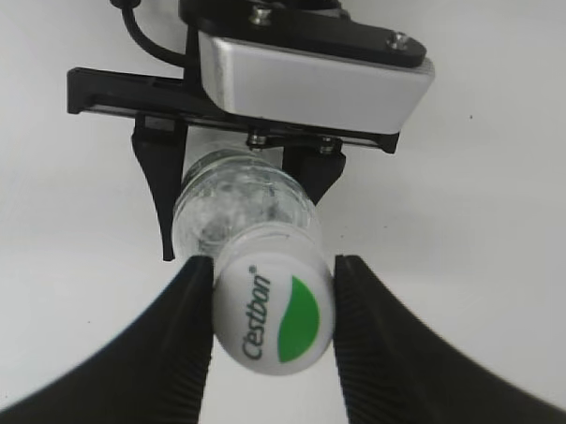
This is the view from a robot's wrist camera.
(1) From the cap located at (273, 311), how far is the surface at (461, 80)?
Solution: 27.4cm
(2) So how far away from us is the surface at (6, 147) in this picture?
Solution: 27.5cm
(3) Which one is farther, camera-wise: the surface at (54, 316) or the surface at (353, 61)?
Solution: the surface at (54, 316)
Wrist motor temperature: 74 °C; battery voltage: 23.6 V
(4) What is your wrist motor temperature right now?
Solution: 74 °C
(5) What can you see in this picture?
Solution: A clear plastic bottle with a printed cap sits between the black fingers of a black and silver gripper, over a plain light surface.
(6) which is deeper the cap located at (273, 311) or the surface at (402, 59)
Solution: the surface at (402, 59)
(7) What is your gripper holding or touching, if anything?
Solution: A clear plastic bottle
